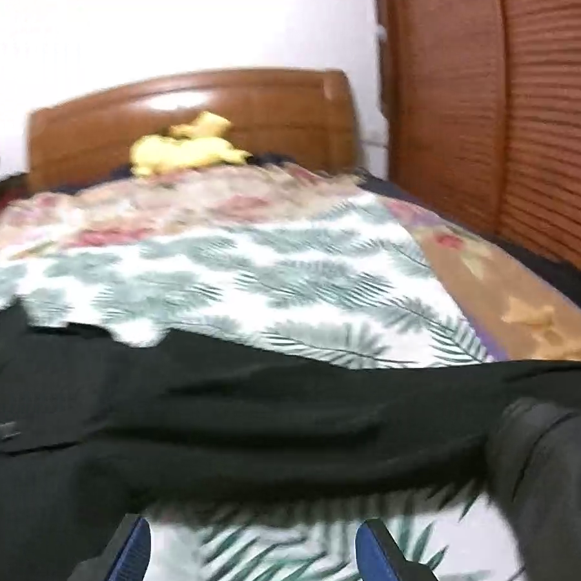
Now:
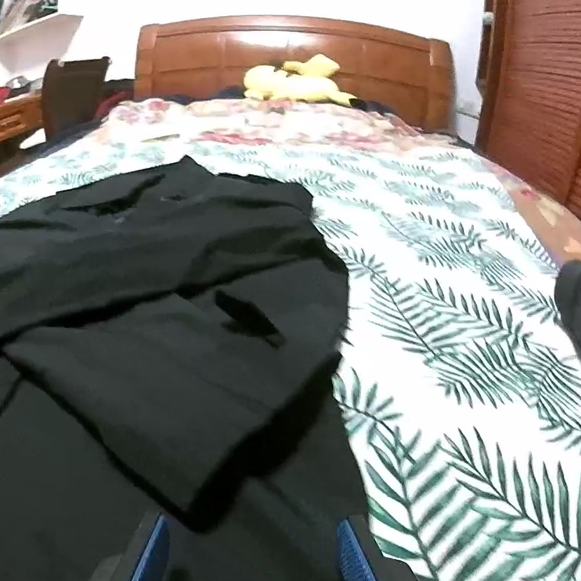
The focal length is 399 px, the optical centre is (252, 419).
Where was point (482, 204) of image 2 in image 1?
[385, 276]
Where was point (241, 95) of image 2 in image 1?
[129, 173]
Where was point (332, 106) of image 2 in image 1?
[225, 167]
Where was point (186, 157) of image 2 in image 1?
[19, 298]
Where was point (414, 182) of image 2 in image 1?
[300, 260]
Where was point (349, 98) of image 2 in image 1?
[242, 155]
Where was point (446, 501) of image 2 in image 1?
out of view
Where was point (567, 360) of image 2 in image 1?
out of view
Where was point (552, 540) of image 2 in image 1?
out of view
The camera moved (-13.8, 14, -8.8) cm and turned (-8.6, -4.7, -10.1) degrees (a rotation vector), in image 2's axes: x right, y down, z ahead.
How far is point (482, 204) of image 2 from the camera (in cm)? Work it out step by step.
Same point in image 1: (385, 276)
Lens distortion: too large to triangulate
Estimated depth ≈ 49.6 cm
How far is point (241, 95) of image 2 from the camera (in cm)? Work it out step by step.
Same point in image 1: (129, 173)
Lens distortion: too large to triangulate
Estimated depth ≈ 124.4 cm
